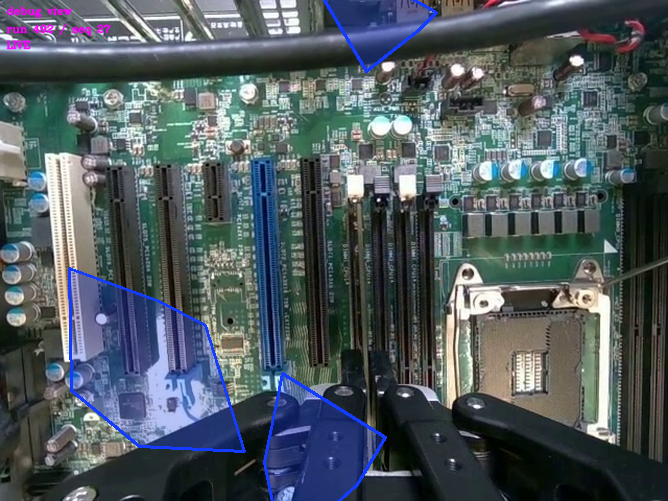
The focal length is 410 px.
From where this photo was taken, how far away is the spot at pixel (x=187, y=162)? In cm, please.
~18.0 cm

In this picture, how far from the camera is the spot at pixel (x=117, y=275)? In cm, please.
~17.6 cm

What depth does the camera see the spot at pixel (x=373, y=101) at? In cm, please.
~17.9 cm

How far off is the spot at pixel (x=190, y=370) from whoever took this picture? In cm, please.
~18.3 cm

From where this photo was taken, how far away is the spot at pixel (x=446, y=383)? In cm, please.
~18.7 cm

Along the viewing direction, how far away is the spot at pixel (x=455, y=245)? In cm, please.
~18.5 cm

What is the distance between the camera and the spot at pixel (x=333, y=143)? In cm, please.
~18.1 cm

